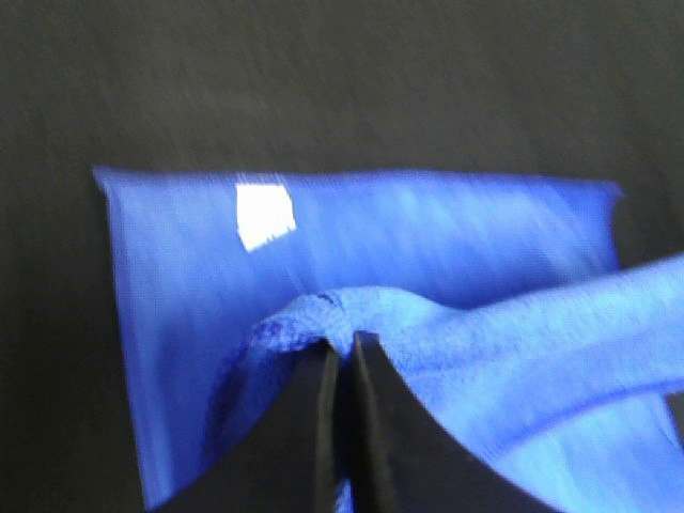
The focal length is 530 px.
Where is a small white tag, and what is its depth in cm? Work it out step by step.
Pixel: (264, 214)
Edge pixels: (265, 183), (267, 243)
Size in the image = sqrt((267 - 265)^2 + (243 - 183)^2) = 60 px
Actual size: about 3.0 cm
Depth = focal length * actual size / size in the image = 530 * 3.0 / 60 = 26.5 cm
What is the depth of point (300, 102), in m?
0.293
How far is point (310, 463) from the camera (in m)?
0.070
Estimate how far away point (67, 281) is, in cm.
20.3
